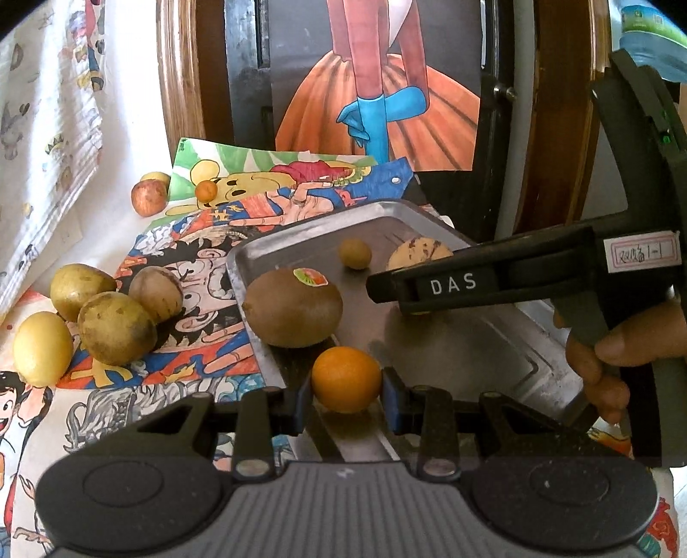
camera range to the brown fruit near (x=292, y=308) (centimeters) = 17.4
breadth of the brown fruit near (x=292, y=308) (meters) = 0.060
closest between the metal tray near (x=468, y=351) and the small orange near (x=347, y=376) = small orange
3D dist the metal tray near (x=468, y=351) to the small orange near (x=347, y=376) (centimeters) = 10.3
